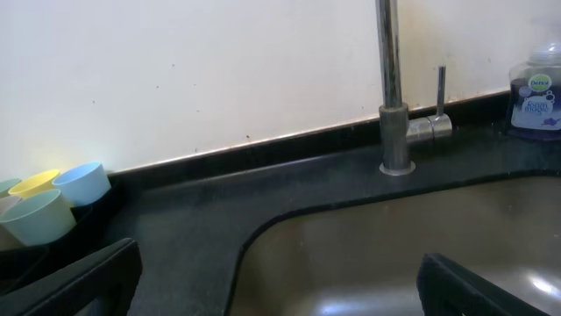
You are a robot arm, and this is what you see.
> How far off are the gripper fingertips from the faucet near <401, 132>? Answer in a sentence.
The distance from the fingertips to the faucet near <401, 132> is 331 mm.
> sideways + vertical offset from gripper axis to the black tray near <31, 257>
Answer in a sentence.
Move the gripper 332 mm to the left and 216 mm down.
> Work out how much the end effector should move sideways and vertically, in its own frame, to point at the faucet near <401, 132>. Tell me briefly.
It's 156 mm to the right and 70 mm down.
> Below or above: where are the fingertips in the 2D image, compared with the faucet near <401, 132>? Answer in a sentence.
In the 2D image, the fingertips are below the faucet near <401, 132>.
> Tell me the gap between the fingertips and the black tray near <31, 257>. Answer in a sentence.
From the fingertips, the distance to the black tray near <31, 257> comes to 442 mm.
